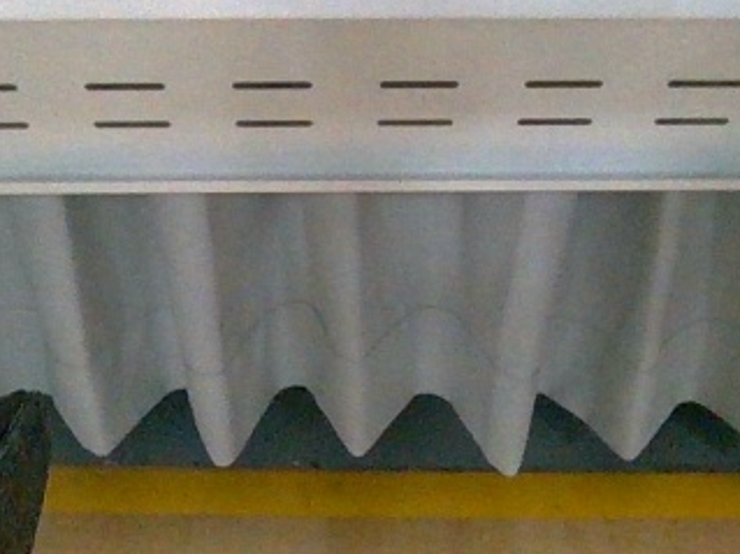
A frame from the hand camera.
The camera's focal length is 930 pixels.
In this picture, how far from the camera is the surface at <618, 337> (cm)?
Approximately 79.7 cm.
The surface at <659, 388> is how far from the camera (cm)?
Approximately 85.1 cm.
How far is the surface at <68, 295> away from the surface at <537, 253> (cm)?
Approximately 35.6 cm.
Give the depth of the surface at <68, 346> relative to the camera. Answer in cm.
Approximately 72.2 cm.
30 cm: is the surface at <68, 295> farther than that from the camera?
Yep.
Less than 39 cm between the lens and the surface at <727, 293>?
Nope.
